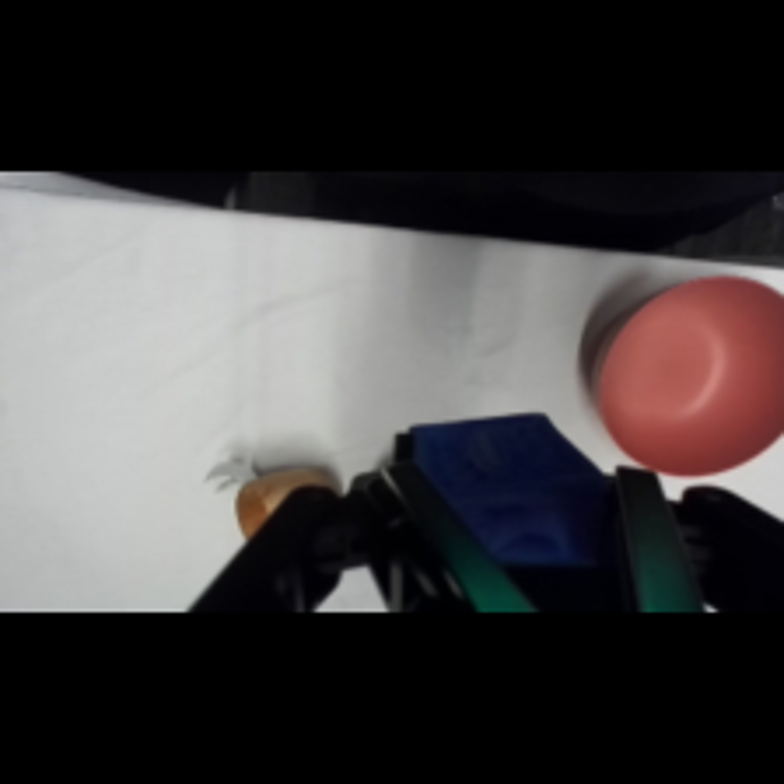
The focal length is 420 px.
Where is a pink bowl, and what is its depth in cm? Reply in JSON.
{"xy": [691, 372], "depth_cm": 41.4}
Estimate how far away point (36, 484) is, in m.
0.47
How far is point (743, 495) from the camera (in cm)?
44.5
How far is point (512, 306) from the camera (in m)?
0.41
